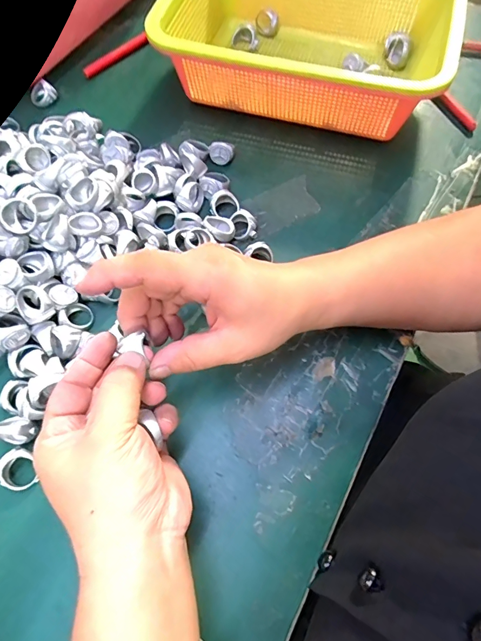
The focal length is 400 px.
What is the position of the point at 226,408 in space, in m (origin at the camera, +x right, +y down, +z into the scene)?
(-0.010, 0.063, 0.286)

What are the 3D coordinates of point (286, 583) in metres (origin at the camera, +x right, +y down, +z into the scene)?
(0.028, 0.157, 0.239)

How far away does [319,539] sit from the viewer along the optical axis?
0.818 feet

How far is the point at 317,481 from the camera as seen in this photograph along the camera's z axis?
0.26 m

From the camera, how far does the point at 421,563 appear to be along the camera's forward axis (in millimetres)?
155

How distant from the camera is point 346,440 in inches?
10.77

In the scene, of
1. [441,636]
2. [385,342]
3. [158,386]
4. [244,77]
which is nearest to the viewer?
[441,636]

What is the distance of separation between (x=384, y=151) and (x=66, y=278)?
313 millimetres

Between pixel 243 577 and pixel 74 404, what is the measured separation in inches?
5.70

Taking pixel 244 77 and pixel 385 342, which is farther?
pixel 244 77

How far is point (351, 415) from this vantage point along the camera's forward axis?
0.923ft

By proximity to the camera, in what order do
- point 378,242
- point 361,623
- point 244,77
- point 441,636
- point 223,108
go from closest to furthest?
point 441,636 → point 361,623 → point 378,242 → point 244,77 → point 223,108

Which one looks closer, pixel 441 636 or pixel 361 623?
pixel 441 636

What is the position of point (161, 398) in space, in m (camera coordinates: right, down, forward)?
(-0.046, 0.045, 0.231)

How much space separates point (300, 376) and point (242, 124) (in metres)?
0.27

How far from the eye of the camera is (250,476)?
0.27 meters

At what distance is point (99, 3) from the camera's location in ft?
1.47

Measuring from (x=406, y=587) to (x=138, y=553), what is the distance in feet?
0.37

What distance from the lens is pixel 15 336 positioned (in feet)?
0.92

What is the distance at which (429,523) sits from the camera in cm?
16.8

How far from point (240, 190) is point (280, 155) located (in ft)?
0.19

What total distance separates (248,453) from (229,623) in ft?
0.31

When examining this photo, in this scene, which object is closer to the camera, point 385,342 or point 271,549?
point 271,549
